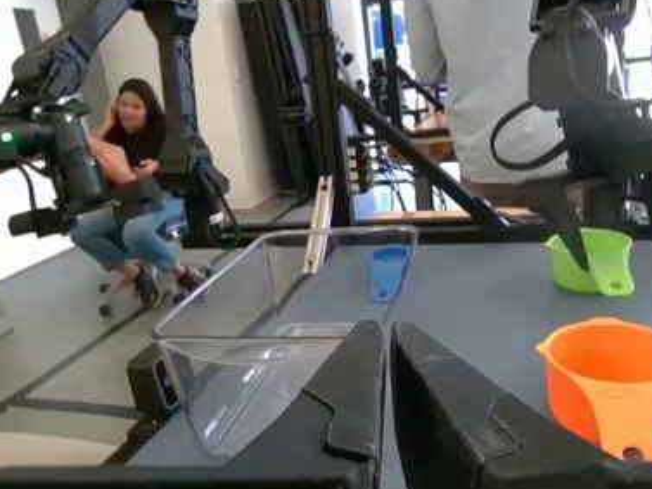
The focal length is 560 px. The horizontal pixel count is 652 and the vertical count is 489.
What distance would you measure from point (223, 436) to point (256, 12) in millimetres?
3494

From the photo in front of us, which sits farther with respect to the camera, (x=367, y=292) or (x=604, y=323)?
(x=367, y=292)

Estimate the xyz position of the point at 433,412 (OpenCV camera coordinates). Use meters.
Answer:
(0.014, 0.022, 0.073)

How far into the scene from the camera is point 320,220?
0.737m

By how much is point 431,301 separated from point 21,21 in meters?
3.941

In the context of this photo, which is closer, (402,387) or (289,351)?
(402,387)

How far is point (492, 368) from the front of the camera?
1.548 feet

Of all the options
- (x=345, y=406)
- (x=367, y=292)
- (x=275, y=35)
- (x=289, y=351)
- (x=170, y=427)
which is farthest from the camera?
(x=275, y=35)

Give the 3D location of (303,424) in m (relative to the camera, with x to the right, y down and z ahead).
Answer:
(-0.003, 0.022, 0.067)

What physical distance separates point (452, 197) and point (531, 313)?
333 millimetres

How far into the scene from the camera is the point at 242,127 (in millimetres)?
3674

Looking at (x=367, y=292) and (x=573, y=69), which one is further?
(x=367, y=292)

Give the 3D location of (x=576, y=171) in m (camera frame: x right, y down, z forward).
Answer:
(0.224, -0.065, 0.498)

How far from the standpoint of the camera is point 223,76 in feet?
11.701

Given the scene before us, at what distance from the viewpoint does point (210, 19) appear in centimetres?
348.6

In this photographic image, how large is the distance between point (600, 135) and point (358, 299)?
11.53 inches

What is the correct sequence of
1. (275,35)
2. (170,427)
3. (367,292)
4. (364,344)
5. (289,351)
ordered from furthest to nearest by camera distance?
(275,35)
(367,292)
(170,427)
(289,351)
(364,344)

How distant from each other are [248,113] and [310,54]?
9.747 ft

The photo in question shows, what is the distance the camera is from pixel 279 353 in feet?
1.166

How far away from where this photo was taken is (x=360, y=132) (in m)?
0.942

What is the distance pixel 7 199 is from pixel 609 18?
3.910 m

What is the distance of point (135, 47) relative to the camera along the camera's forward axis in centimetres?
360.9

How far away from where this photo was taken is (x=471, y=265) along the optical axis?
2.299ft
